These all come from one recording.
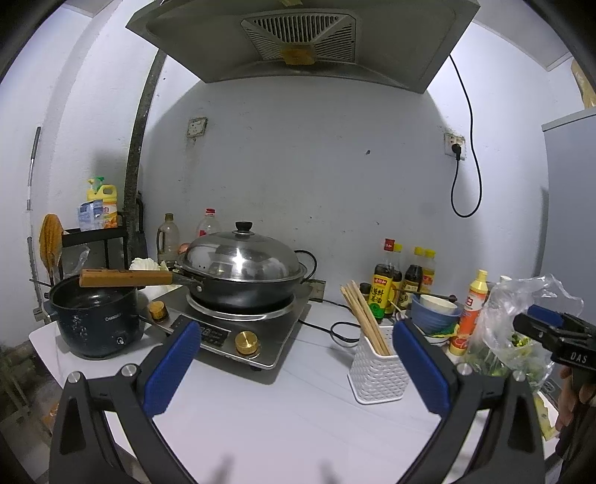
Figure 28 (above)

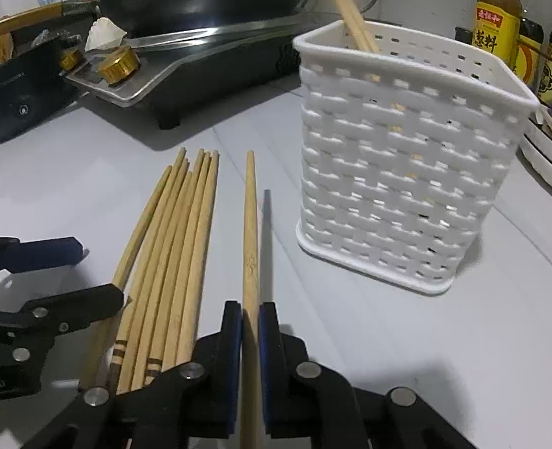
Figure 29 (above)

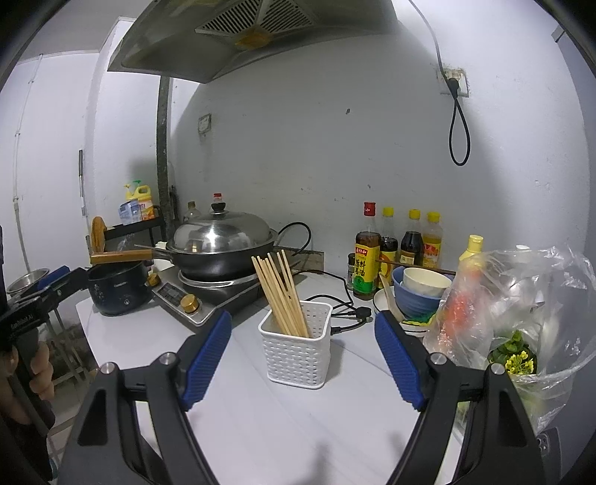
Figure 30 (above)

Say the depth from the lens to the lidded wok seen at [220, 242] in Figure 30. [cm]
52.4 cm.
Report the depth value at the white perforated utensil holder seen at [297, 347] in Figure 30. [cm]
30.7 cm.
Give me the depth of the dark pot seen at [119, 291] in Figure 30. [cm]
49.0 cm.
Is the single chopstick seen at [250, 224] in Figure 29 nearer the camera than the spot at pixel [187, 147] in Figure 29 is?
Yes.
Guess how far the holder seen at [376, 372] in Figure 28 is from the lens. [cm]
32.0 cm.
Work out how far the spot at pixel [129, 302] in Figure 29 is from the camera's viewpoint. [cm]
15.3 cm.
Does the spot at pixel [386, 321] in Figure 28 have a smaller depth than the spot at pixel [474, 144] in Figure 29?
No.
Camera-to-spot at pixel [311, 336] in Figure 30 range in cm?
40.9 cm.
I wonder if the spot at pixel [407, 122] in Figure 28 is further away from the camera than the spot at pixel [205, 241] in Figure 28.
Yes.
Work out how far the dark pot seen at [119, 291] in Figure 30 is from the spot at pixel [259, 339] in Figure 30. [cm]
43.5 cm.
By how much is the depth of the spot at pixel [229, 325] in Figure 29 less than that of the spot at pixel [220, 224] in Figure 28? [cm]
74.9 cm.
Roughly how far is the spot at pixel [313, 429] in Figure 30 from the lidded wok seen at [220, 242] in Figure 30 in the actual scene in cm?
43.8 cm.
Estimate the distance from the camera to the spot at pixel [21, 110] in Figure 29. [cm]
34.2 cm.
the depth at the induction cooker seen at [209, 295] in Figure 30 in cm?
49.5 cm.
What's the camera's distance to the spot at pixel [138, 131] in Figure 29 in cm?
30.7 cm.
